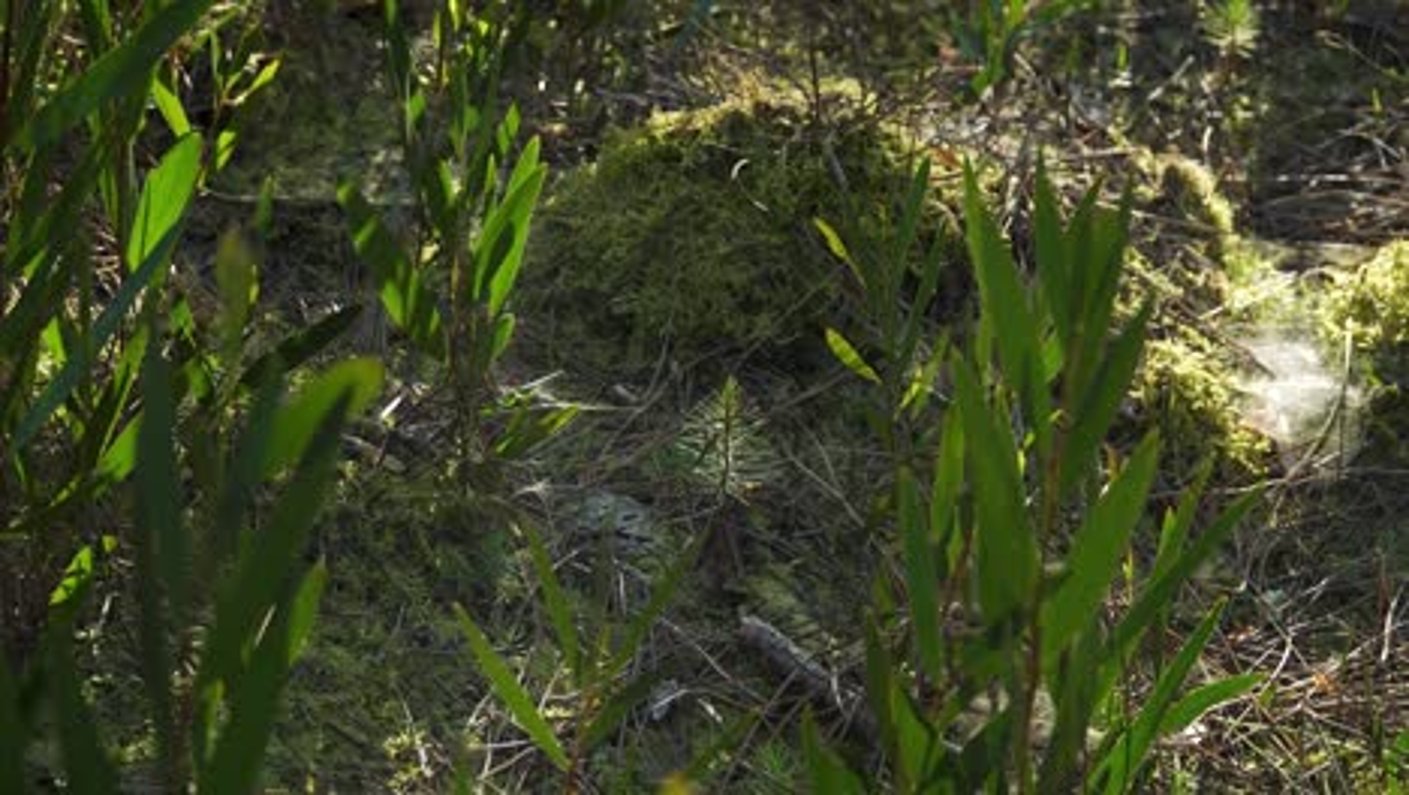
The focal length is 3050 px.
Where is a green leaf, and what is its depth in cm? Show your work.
Position in the image: (161, 546)
Edge pixels: (155, 326), (167, 760)
Span in pixels = √((167 − 155)² + (760 − 326)²) = 434 px
Physical span ≈ 15.8 cm
Distance = focal length × physical span / span in pixels = 3050 × 15.8 / 434 = 111.0 cm
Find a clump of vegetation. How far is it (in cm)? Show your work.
Position in the image: (706, 233)
Edge pixels: (537, 308), (898, 152)
Span in pixels = √((898 − 537)² + (308 − 152)²) = 393 px
Physical span ≈ 28.9 cm
Distance = focal length × physical span / span in pixels = 3050 × 28.9 / 393 = 224.3 cm
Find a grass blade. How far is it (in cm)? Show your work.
Position in the image: (995, 504)
Edge pixels: (967, 362), (1016, 609)
Span in pixels = √((1016 − 967)² + (609 − 362)²) = 252 px
Physical span ≈ 10.5 cm
Distance = focal length × physical span / span in pixels = 3050 × 10.5 / 252 = 127.1 cm
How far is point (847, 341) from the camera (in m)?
2.147
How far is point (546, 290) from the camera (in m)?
2.200
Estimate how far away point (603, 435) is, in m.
2.055
